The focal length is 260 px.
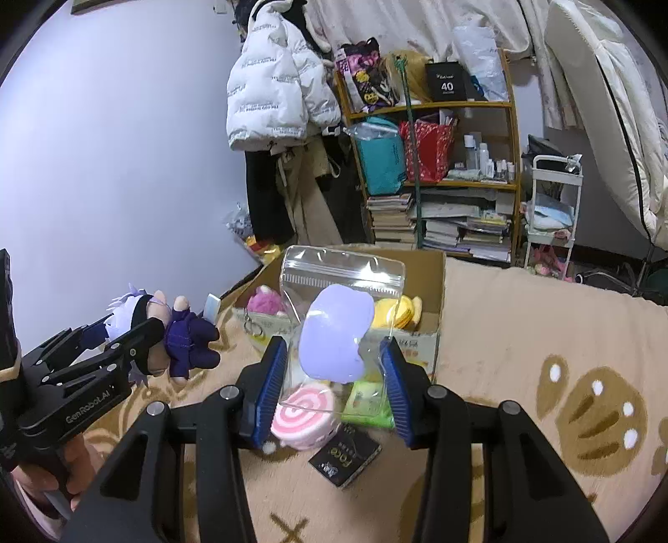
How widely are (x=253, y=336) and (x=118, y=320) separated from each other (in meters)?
0.19

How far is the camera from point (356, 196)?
1.21 m

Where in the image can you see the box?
(436, 292)

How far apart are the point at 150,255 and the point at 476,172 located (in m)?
1.44

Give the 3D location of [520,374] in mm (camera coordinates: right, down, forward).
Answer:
(237, 123, 245)

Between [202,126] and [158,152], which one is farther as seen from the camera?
[202,126]

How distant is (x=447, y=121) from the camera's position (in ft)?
2.59

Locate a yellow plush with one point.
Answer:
(397, 311)

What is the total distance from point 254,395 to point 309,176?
1.15 meters

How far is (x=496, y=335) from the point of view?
30.7cm

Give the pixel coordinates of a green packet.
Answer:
[368,403]

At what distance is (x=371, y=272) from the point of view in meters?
0.13

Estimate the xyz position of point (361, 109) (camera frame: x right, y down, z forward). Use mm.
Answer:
(119, -701, 910)

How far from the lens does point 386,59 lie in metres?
0.77

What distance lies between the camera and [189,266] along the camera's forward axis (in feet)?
3.72

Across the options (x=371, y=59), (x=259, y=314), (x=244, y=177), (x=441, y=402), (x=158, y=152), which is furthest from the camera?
(x=244, y=177)

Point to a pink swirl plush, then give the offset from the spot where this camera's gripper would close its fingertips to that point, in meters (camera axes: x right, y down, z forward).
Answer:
(304,413), offset (-0.030, 0.104, 0.110)

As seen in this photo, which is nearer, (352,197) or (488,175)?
(488,175)

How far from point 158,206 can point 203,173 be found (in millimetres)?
279

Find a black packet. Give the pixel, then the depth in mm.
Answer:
[346, 457], 214 mm

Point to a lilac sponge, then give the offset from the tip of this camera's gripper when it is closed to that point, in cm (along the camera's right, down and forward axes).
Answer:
(338, 334), offset (0.1, -1.4, -2.7)

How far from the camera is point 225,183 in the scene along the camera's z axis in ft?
3.91

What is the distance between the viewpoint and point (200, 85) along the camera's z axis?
0.92 m
